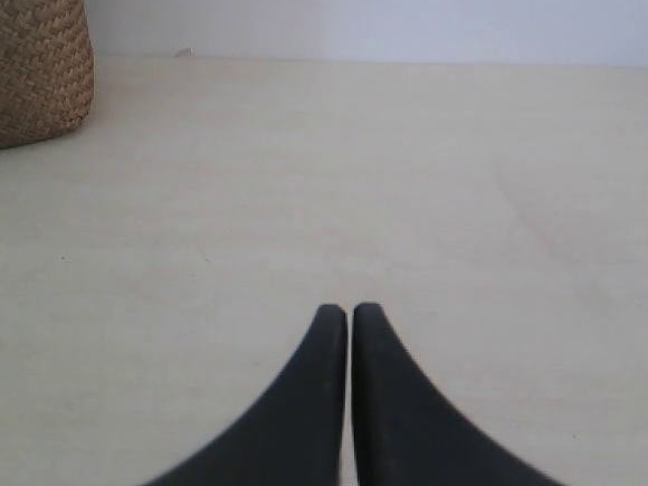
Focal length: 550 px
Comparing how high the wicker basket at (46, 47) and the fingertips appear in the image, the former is higher.
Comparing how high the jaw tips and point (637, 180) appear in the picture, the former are lower.
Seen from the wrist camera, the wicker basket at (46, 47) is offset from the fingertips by 23.9 cm to the left.
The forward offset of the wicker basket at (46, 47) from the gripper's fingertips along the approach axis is 35.3 cm.
